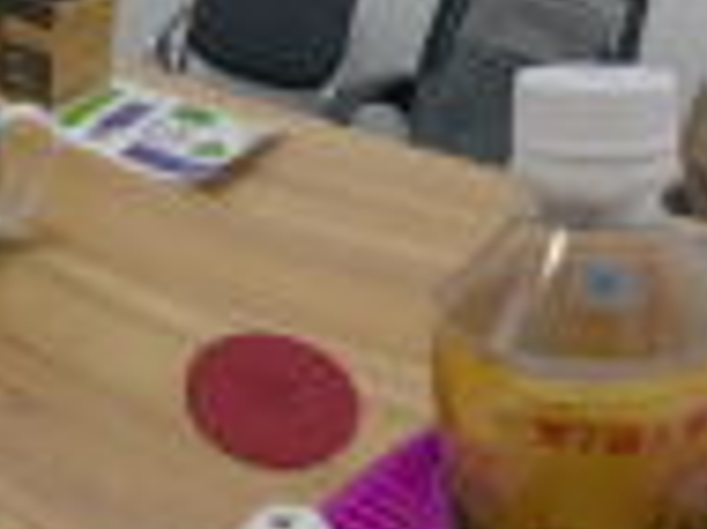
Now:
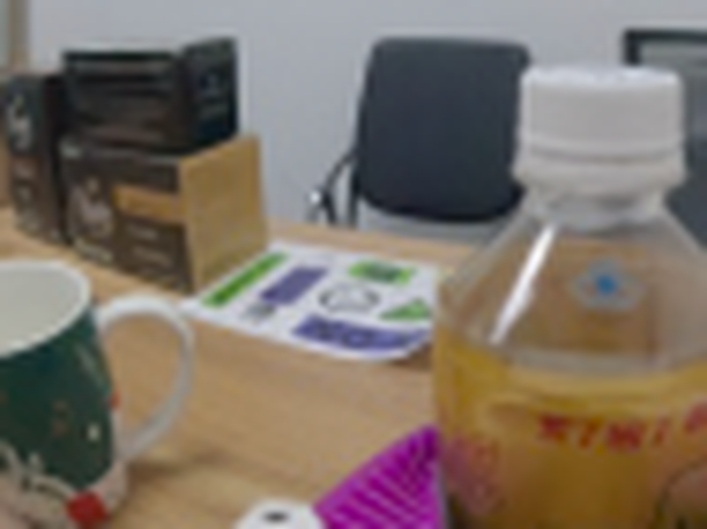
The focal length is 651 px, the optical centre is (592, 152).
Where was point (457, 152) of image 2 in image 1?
[285, 22]
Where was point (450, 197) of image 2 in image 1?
[270, 62]
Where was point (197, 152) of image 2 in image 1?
out of view
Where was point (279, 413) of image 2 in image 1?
[103, 212]
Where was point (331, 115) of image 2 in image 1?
out of view
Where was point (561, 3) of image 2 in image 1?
out of view
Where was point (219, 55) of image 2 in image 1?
out of view
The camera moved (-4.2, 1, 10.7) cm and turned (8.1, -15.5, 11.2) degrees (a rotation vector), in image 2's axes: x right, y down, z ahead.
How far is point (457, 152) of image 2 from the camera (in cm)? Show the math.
In image 1: (285, 22)
Lens distortion: too large to triangulate
Depth by eye ≈ 134.1 cm
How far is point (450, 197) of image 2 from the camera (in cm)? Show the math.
In image 1: (270, 62)
Lens distortion: too large to triangulate
Depth by eye ≈ 133.2 cm
